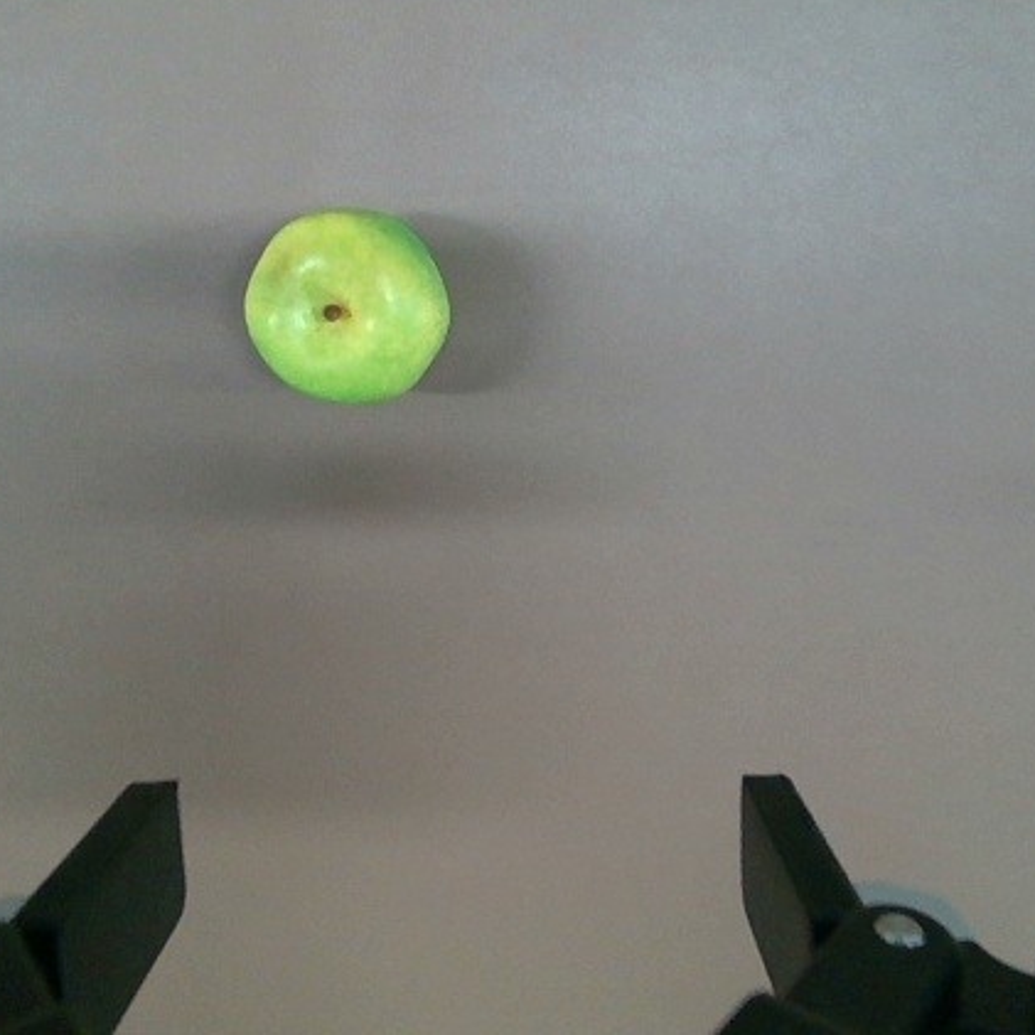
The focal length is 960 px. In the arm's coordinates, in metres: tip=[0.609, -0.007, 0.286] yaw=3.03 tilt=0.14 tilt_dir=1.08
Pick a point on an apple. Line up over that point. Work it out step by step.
Apple: at (347, 296)
Going straight down, the gripper lands at: (525, 427)
Error right in the image ≈ -0.066 m
Error up in the image ≈ 0.067 m
Image right, in the arm's axes = (cos(yaw), sin(yaw)) = (cos(3.03), sin(3.03)) = (-0.994, 0.111)
Image up, in the arm's axes = (-sin(yaw), cos(yaw)) = (-0.111, -0.994)
Move = error right × image right + error up × image up = -0.066 × (-0.994, 0.111) + 0.067 × (-0.111, -0.994) = (0.058, -0.074) m
Target = tip + move = (0.609, -0.007) + (0.058, -0.074) = (0.667, -0.081) m
Length of the move = √(0.058² + (-0.074)²) = 0.094 m
Already lined up (within 0.02 m)? 0.094 ≥ 0.02, so no
